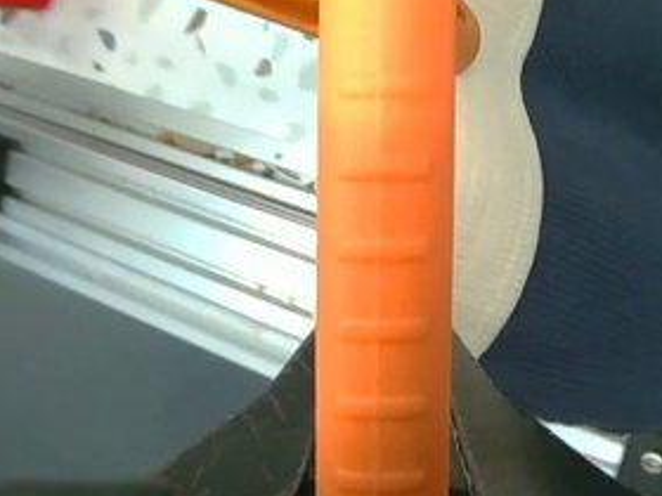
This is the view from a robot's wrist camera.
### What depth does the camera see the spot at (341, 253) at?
around 7.1 cm

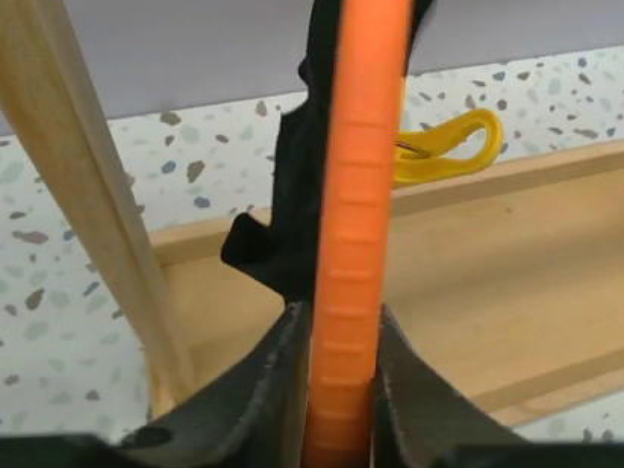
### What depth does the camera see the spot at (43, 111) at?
around 16.0 cm

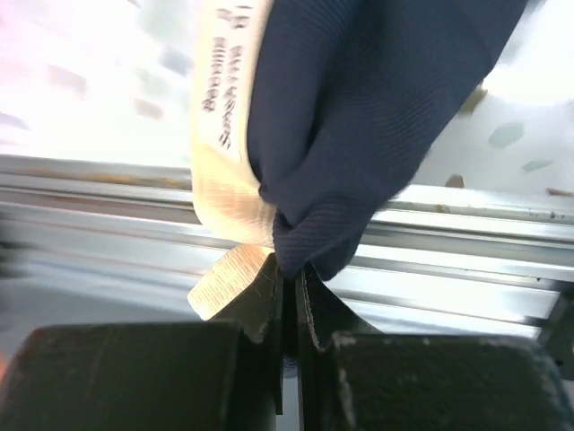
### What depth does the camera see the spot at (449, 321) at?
around 23.2 cm

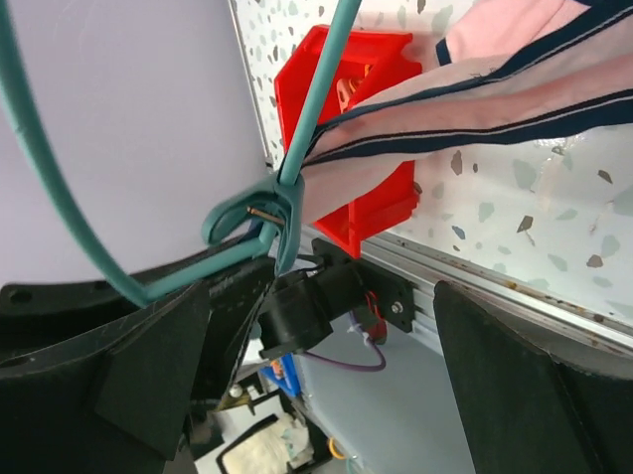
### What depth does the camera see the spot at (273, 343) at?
around 43.1 cm

